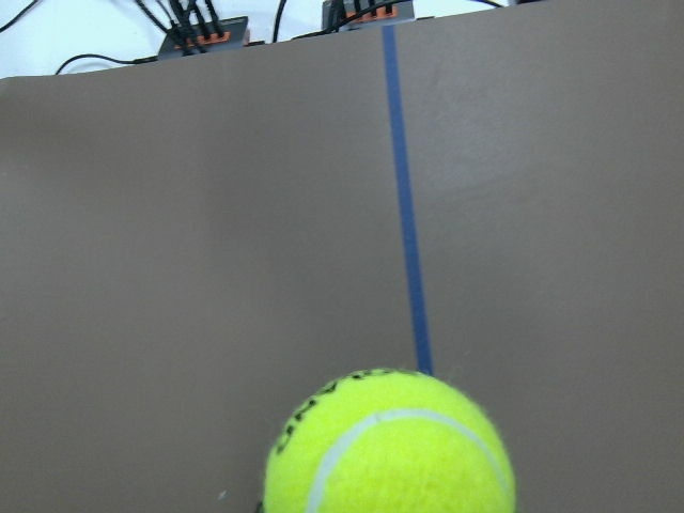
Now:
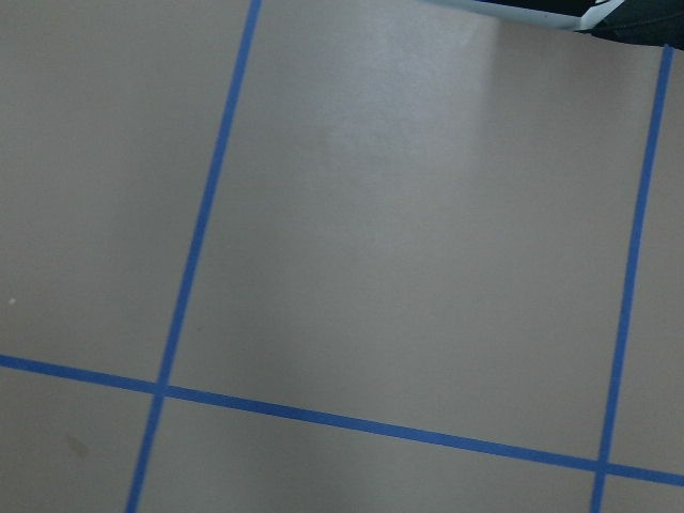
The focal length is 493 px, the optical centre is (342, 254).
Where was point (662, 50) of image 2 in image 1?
out of view
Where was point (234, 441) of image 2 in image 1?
out of view
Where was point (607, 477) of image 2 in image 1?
out of view
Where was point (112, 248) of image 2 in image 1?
hidden
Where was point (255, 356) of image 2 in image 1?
[559, 495]
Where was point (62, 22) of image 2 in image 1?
[194, 147]
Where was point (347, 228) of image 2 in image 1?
[618, 281]
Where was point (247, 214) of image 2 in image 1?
[477, 301]
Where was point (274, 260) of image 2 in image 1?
[534, 352]
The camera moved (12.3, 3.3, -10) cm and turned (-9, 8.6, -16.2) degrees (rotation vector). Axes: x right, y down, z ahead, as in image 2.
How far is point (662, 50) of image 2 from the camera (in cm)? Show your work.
In image 1: out of view, so can't triangulate
Depth by eye ≈ 48.6 cm
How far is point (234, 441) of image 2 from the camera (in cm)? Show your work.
In image 1: out of view, so can't triangulate
Depth by eye ≈ 43.2 cm
